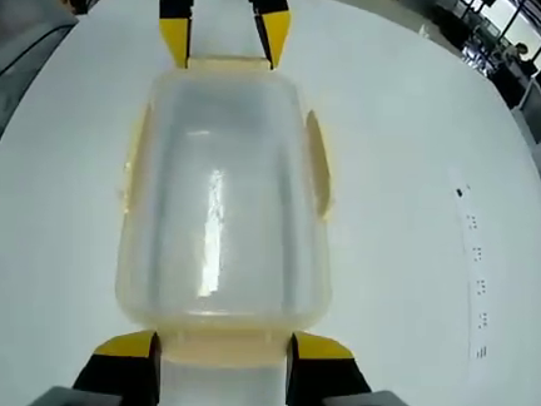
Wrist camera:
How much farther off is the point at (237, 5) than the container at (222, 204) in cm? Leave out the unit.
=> 18.2
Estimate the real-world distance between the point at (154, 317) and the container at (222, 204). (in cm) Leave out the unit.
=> 9.0
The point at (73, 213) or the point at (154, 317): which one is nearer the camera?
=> point at (154, 317)
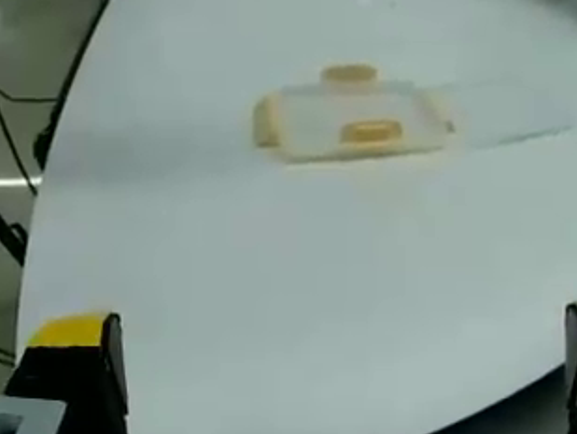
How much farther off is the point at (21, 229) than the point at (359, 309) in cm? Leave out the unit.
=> 40.8
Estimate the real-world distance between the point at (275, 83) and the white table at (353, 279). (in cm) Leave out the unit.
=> 25.4
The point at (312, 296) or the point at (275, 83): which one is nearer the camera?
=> point at (312, 296)
